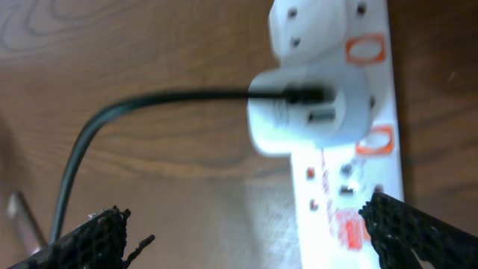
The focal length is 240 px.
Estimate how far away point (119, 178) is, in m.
0.317
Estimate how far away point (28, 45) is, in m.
0.408
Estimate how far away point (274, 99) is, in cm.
13.9
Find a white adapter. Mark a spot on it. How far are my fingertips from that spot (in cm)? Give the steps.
Where the fingertips would meet: pixel (236, 222), depth ~ 9.5 cm
White adapter: pixel (289, 126), depth ~ 13.7 cm
Forward = object depth - fingertip depth = 13.7 - 9.5 = 4.2 cm
Right of the fingertips ~ 3.0 cm
Down from the fingertips ~ -3.9 cm
Total distance = sqrt(forward**2 + right**2 + down**2) = sqrt(4.2**2 + 3.0**2 + (-3.9)**2) = 6.5 cm
